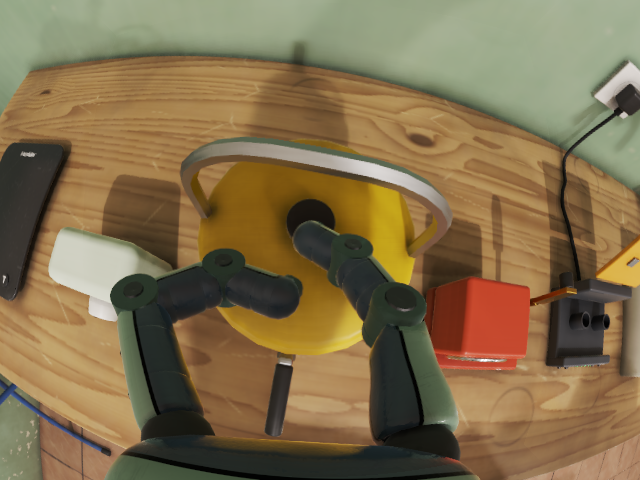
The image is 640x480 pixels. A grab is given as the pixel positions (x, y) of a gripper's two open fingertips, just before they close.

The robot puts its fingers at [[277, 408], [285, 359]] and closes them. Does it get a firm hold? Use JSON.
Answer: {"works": false, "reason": "too_narrow"}

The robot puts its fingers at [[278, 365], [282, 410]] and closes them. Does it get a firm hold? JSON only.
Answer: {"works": false, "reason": "too_narrow"}

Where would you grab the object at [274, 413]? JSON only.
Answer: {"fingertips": [[257, 383], [304, 392]]}

